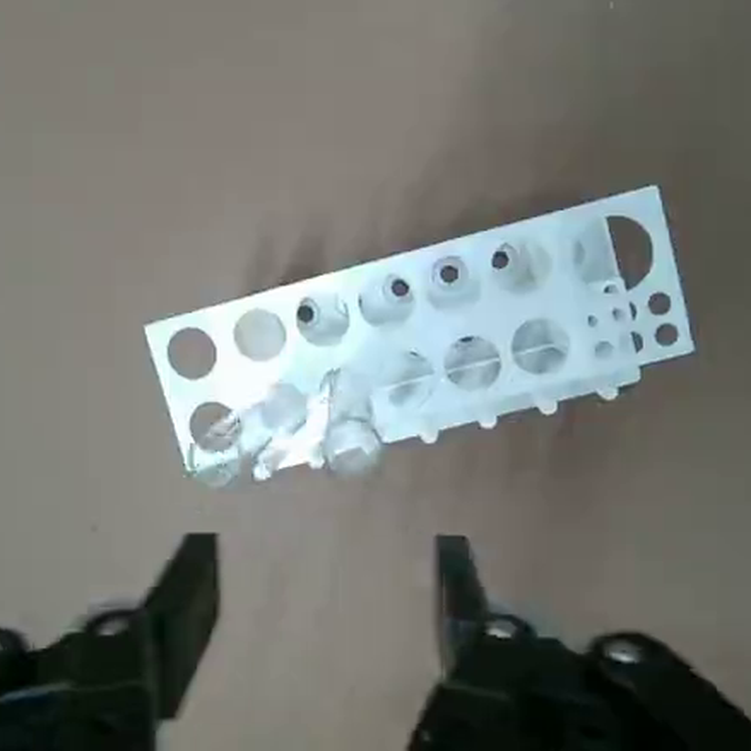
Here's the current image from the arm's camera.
In the camera picture, the vertical way to aim at the white rack located at (411,342) is up.
In the gripper's forward direction, the gap from the tips to the white rack located at (411,342) measures 12.7 centimetres.
Relative to the gripper, the white rack located at (411,342) is on the right.
